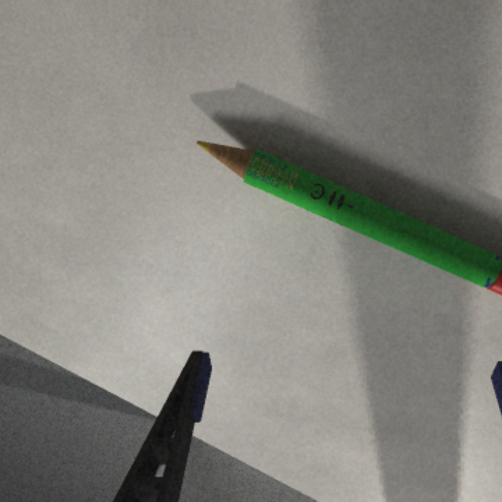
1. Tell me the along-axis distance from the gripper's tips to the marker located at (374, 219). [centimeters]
7.1
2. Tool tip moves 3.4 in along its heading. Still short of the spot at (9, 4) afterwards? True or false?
True.
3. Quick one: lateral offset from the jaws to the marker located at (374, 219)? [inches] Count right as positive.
0.4
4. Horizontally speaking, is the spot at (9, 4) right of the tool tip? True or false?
False.
